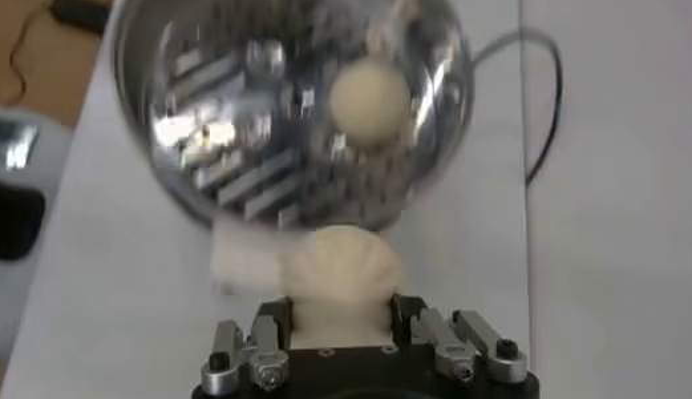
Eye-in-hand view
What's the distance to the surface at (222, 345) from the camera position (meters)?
Around 0.162 m.

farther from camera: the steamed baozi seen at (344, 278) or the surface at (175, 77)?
The surface at (175, 77).

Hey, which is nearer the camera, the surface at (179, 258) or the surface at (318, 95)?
The surface at (318, 95).

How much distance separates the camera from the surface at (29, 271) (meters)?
Around 0.902 m.

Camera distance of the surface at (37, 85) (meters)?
Around 1.279 m.

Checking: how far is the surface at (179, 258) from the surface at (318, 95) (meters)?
Around 0.256 m.

